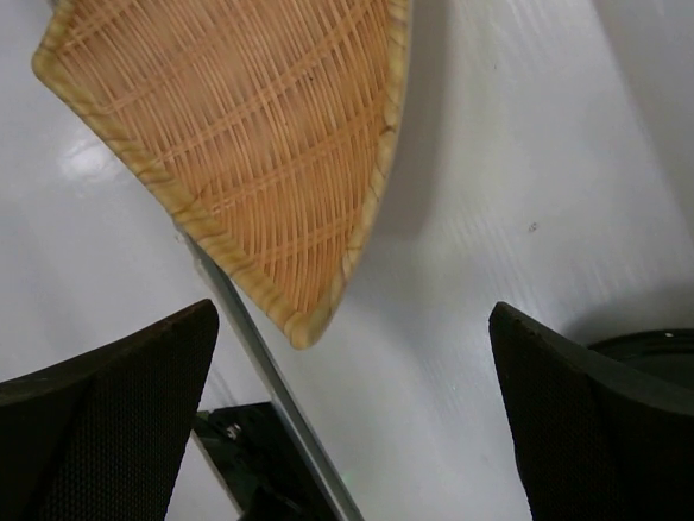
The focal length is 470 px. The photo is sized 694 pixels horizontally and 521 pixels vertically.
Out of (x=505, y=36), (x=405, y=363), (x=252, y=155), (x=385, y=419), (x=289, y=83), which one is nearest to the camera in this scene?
(x=505, y=36)

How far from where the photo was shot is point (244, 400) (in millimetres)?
349

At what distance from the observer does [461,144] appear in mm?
199

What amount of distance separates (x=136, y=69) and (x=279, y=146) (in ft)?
0.318

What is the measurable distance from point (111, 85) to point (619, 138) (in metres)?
0.257

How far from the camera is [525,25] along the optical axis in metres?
0.168

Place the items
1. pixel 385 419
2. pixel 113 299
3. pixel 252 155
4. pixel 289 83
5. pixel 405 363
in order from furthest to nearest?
pixel 113 299
pixel 385 419
pixel 405 363
pixel 252 155
pixel 289 83

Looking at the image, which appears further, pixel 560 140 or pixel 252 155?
pixel 252 155

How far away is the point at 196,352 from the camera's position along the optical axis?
13.5 cm

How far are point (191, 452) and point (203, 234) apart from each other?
0.871 feet

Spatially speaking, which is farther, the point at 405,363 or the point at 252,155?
the point at 405,363

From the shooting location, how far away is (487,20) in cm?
17.4

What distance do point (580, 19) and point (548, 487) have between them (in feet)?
0.500

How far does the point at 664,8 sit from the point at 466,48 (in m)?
0.068

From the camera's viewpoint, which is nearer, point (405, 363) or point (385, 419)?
point (405, 363)

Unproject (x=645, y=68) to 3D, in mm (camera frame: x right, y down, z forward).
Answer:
(104, -67, 154)

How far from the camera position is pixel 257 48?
0.746 ft

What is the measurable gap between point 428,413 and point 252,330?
13.1 cm

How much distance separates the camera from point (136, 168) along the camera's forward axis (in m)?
0.262

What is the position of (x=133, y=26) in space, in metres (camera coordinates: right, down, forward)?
(-0.113, -0.123, 0.247)

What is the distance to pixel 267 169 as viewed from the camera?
23.9 centimetres

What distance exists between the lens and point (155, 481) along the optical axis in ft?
0.362

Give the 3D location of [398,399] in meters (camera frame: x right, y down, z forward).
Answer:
(0.031, 0.083, 0.279)
